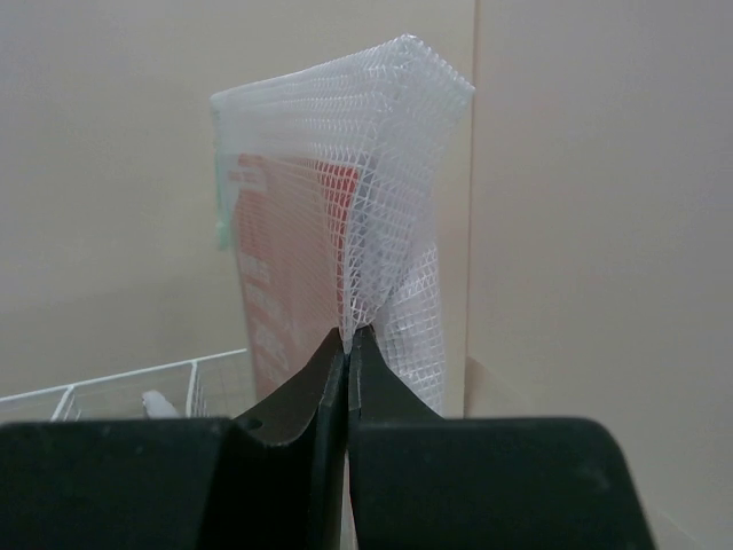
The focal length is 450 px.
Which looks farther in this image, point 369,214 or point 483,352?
point 483,352

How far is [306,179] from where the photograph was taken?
154 millimetres

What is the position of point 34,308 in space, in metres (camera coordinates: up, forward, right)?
(-0.023, 0.339, -0.253)

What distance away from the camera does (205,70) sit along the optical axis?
328 millimetres

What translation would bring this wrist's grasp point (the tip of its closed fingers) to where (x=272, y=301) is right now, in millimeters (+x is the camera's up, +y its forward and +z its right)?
(7, 81, -44)

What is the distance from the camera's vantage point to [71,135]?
12.26 inches

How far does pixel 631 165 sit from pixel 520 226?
0.12m

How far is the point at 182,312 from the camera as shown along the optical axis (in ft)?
1.25

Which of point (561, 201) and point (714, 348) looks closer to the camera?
point (714, 348)

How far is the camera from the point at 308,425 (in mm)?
71

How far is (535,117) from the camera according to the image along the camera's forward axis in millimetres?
349

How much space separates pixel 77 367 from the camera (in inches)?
14.34

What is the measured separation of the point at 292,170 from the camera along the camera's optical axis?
16.8cm

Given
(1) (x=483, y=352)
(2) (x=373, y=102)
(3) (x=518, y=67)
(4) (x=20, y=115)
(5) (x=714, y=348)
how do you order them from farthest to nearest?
(1) (x=483, y=352)
(3) (x=518, y=67)
(4) (x=20, y=115)
(5) (x=714, y=348)
(2) (x=373, y=102)

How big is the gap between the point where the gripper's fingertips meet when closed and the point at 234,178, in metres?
0.14

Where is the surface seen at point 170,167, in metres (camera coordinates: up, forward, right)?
(0.084, 0.341, -0.150)

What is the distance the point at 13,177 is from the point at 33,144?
0.087 ft

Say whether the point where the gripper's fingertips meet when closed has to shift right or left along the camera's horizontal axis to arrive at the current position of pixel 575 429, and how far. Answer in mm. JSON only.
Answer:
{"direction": "right", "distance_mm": 21}

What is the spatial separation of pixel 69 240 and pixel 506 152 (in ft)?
1.16

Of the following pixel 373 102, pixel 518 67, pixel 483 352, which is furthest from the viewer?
pixel 483 352

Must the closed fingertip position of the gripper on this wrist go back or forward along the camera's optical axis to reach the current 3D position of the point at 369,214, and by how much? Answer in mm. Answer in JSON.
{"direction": "back", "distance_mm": 26}

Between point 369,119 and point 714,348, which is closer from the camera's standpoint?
point 369,119

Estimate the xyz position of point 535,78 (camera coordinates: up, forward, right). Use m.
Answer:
(0.152, 0.341, 0.126)

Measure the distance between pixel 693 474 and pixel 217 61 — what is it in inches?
16.77

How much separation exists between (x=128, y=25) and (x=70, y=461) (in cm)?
35.5

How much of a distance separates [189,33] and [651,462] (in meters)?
0.44

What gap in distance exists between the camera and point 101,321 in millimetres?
359
